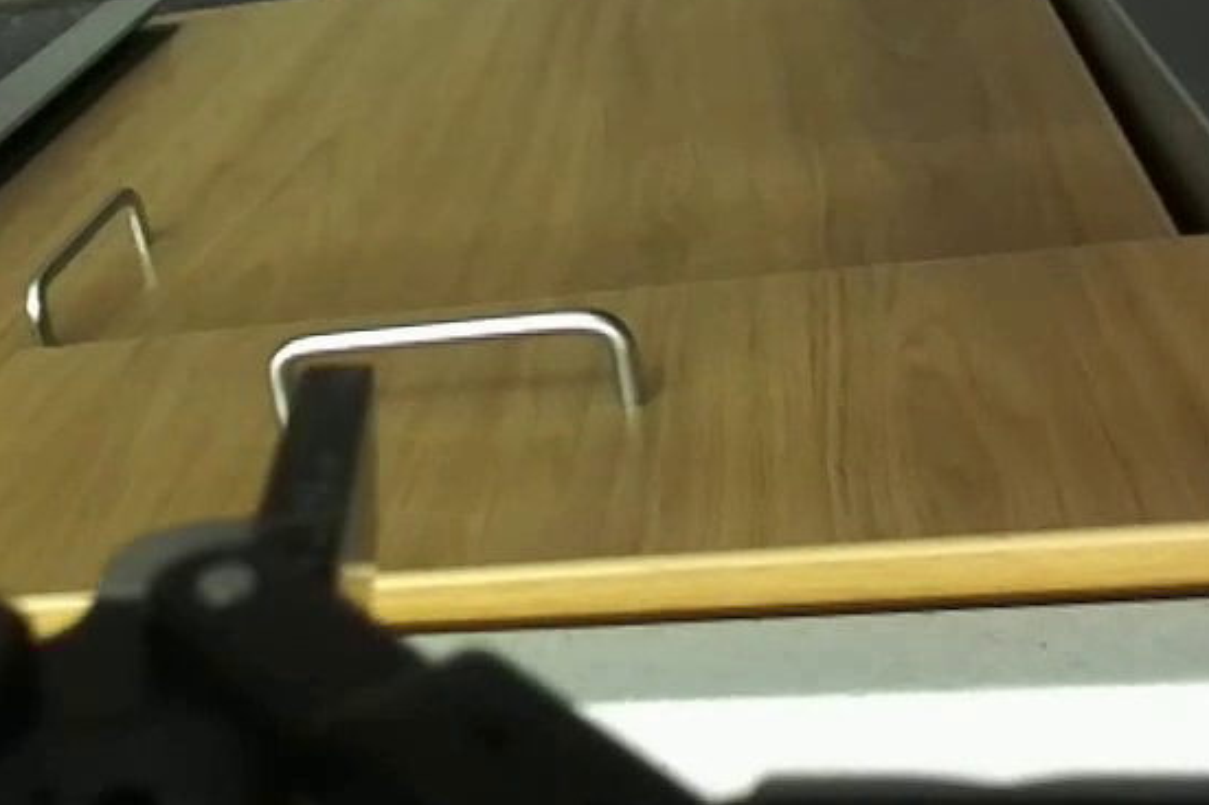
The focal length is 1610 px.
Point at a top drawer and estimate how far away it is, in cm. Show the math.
Location: (773, 99)
Edge pixels: (19, 176), (1082, 67)
Apparent size = √((1082 − 19)² + (176 − 67)²) = 1069 px
Physical size ≈ 53.9 cm
Distance = focal length × physical size / apparent size = 1610 × 53.9 / 1069 = 81.2 cm
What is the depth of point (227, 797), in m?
0.116
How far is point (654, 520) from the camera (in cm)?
40.7
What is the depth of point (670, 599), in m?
0.391
